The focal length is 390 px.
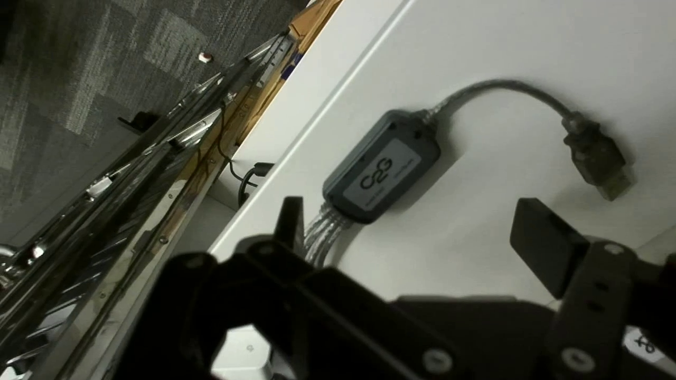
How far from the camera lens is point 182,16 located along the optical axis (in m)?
1.43

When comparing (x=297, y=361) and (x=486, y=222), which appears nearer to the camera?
(x=297, y=361)

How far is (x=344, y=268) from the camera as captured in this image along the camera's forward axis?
22.1cm

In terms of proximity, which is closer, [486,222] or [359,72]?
[359,72]

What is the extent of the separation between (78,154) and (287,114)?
1676 millimetres

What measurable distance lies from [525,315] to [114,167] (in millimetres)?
991

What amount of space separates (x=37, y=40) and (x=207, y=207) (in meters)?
1.51

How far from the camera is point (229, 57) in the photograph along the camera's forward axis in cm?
150.6

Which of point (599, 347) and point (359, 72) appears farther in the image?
point (359, 72)

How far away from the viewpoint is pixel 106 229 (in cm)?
53.8

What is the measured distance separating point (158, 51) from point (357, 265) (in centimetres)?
158.1

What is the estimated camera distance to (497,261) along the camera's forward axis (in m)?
0.21

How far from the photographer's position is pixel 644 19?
0.15 meters

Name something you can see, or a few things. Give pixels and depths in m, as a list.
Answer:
- USB plug (599,153): 0.172 m

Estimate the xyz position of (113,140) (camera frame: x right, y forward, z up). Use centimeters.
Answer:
(-85.5, 146.6, 19.4)

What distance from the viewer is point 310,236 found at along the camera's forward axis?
0.20 metres

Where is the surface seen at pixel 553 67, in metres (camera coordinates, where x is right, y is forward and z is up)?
(0.088, 0.160, 0.051)

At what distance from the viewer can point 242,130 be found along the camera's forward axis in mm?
657
